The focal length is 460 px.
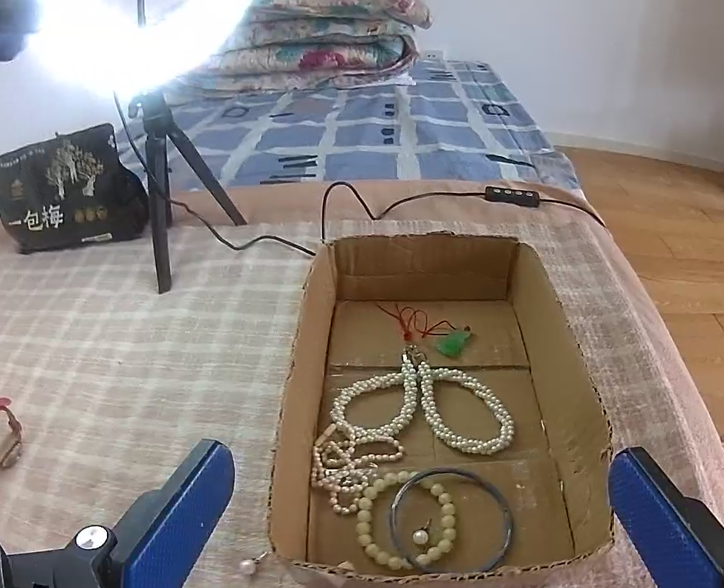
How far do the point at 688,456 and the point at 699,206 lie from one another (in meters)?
1.430

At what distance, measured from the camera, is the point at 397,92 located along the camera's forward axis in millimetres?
1014

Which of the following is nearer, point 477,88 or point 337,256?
point 337,256

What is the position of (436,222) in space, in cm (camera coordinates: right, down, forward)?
(8.2, -8.1, 50.0)

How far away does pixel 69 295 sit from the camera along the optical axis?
0.443 metres

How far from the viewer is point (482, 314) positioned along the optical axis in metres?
0.374

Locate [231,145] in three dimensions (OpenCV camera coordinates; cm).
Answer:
(-24.7, -27.4, 78.7)

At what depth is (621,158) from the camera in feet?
5.013

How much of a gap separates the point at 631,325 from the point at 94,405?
0.463 metres

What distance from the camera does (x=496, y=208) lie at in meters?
0.524

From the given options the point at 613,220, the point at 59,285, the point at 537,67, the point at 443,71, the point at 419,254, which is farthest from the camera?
the point at 537,67

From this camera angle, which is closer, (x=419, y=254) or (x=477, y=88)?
(x=419, y=254)

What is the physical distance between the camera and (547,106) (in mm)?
1510

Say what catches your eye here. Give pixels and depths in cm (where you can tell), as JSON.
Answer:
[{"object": "white pearl necklace", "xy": [429, 407]}, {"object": "plaid-covered tabletop", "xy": [82, 331], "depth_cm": 39.7}, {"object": "cardboard box", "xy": [296, 381], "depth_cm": 27.0}, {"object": "pearl earring", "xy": [250, 567], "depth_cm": 22.5}, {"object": "pale bead bracelet", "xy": [373, 525]}, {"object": "dark bangle", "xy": [505, 519]}]

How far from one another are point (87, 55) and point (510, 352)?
0.479 metres

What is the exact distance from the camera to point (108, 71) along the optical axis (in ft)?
1.164

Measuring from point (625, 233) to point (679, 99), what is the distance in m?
0.854

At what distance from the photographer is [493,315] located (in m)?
0.373
